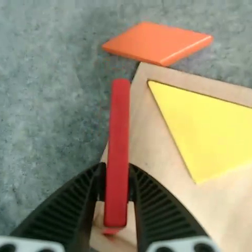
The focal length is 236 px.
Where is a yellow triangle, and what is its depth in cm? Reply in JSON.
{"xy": [213, 132], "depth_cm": 13.3}
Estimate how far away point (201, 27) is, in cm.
15.7
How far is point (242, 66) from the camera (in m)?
0.143
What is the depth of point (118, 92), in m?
0.124
